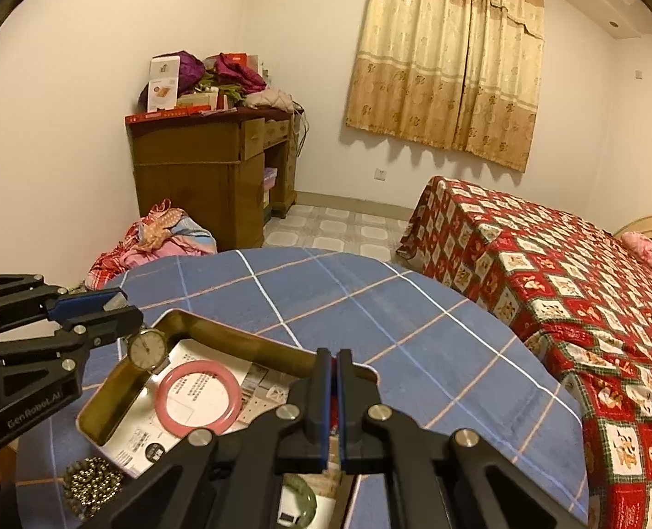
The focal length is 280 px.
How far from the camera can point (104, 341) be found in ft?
0.378

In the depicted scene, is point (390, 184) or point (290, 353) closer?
point (290, 353)

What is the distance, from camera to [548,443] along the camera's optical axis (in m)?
0.165

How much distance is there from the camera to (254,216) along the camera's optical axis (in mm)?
1377

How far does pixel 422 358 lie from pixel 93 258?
128.8 cm

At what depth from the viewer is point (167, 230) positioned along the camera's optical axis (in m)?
1.028

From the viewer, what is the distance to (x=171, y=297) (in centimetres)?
30.6

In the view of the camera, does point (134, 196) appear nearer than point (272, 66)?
Yes

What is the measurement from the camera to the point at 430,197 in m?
1.322

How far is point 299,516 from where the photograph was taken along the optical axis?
132 millimetres

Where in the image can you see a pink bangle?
(200, 398)

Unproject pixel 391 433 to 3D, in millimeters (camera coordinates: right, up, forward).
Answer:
(17, -45, 63)

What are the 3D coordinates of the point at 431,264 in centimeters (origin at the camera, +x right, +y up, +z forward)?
(44.4, 0.5, 113.2)

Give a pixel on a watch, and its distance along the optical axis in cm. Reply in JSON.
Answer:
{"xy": [147, 349], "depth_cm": 16.1}

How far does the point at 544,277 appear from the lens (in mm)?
469

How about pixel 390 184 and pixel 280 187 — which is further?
pixel 390 184

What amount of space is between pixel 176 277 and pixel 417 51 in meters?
2.149

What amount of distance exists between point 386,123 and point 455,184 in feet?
3.412

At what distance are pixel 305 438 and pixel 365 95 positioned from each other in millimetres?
2158

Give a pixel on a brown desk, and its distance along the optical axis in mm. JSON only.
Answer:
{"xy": [210, 175], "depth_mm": 1079}

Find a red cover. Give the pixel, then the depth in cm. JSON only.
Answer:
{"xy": [569, 304], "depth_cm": 38.9}
